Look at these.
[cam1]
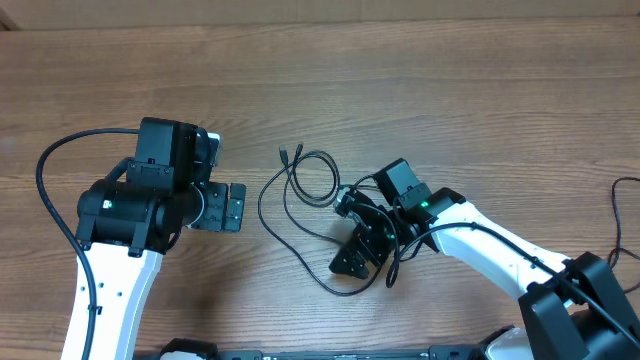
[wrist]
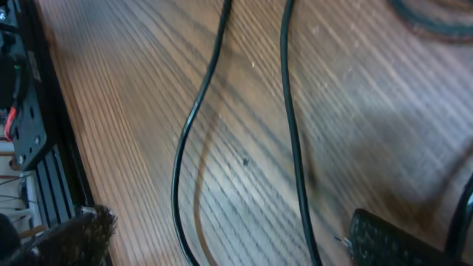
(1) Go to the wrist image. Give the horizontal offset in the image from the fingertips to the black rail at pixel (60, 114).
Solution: left by 199 mm
